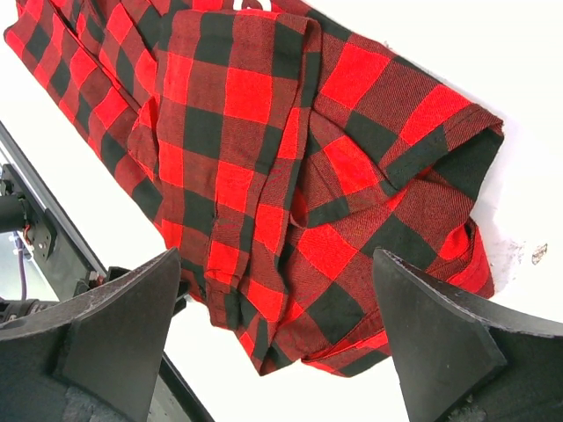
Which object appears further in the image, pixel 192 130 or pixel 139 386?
pixel 192 130

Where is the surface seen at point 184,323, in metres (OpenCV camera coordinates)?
(-0.111, 0.130, 0.397)

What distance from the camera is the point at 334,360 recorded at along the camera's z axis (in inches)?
10.06

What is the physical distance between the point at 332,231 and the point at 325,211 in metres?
0.016

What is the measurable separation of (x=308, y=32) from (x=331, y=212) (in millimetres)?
129

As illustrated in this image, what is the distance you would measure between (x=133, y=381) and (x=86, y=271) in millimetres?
476

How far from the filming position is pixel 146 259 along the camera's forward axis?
42.3cm

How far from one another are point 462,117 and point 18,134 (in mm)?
684

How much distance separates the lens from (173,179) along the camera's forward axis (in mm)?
326

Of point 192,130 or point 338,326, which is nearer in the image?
point 338,326

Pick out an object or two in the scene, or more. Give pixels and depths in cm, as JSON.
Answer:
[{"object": "flannel", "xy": [265, 132], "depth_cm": 27.4}]

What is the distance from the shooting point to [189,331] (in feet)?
1.293

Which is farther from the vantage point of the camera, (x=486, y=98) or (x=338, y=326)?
(x=338, y=326)

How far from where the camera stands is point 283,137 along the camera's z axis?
26.8cm

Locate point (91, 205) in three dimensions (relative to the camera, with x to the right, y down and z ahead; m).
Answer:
(-0.263, -0.009, 0.478)

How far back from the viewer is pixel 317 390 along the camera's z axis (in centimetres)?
30.3

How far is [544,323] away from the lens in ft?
0.234

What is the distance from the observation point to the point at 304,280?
0.280 metres
